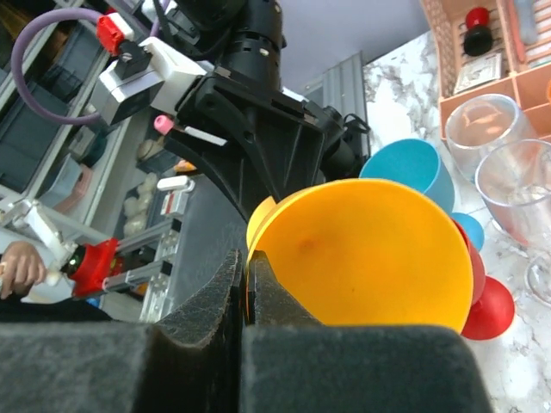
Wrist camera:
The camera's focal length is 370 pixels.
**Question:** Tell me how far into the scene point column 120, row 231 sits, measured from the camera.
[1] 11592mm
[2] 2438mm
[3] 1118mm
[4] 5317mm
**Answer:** 2

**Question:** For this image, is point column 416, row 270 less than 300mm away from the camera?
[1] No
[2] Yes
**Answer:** 2

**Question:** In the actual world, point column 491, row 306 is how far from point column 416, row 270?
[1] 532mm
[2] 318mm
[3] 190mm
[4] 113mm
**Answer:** 2

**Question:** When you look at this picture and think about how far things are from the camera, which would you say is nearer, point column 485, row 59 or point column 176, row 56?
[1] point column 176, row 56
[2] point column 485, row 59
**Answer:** 1

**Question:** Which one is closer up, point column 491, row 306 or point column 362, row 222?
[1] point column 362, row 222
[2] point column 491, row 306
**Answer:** 1

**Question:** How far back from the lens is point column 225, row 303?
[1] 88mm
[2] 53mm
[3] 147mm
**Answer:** 1

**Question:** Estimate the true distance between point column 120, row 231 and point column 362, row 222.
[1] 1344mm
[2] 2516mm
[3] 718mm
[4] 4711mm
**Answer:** 2

